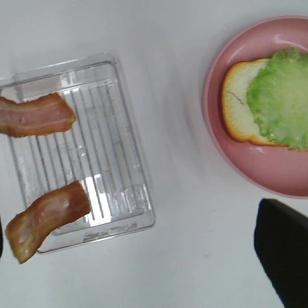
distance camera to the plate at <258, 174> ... 37 cm
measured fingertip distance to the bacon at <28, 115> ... 29 cm
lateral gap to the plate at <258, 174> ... 16 cm right
